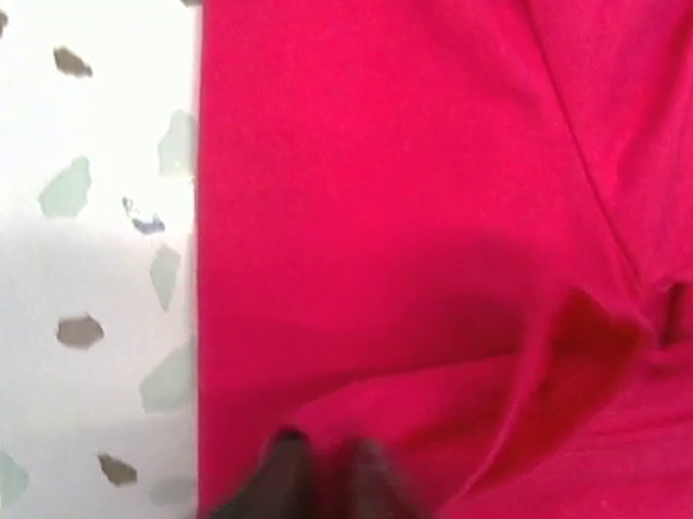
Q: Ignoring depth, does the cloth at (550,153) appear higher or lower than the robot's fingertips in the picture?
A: In the picture, the cloth at (550,153) appears higher than the robot's fingertips.
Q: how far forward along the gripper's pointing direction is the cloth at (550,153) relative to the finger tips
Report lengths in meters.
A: The cloth at (550,153) is 0.083 m ahead.
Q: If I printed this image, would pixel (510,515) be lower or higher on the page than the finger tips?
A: In the image, pixel (510,515) appears lower than the finger tips.
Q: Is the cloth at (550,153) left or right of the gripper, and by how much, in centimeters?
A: Looks like 5.8 cm to the right.
